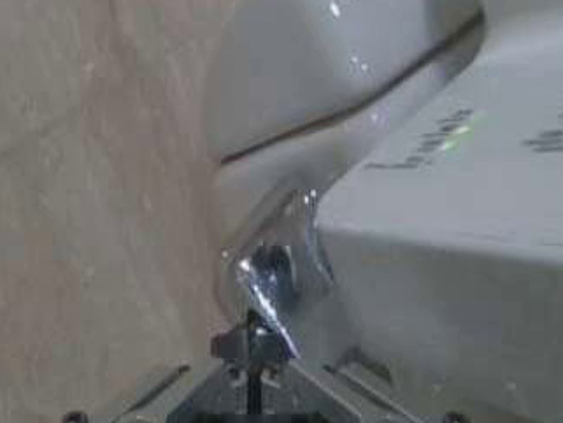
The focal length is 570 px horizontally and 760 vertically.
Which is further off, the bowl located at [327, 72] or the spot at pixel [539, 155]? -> The bowl located at [327, 72]
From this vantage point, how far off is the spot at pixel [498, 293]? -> 12.8 centimetres
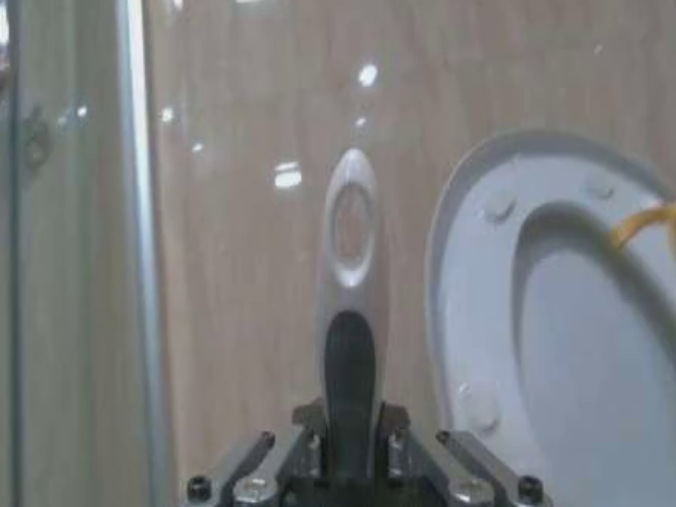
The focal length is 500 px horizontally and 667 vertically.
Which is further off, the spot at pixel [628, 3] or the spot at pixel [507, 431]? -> The spot at pixel [628, 3]
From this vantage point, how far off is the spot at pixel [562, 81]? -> 97.9 centimetres
